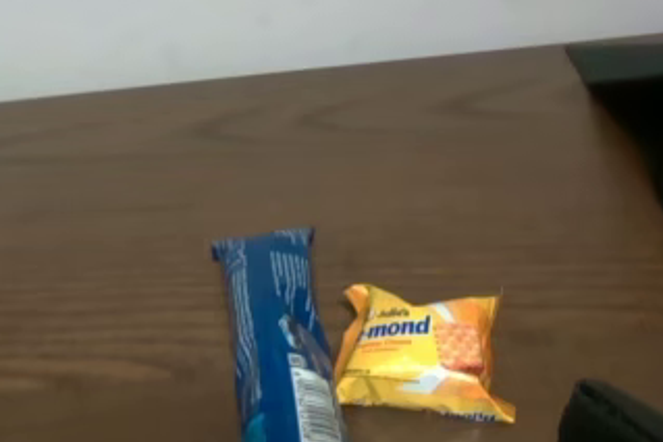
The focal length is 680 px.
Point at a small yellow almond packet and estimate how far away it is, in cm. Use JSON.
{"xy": [414, 353], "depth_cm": 27.8}
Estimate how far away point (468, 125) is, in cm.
49.0
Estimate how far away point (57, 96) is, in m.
0.625
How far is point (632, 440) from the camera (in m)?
0.077
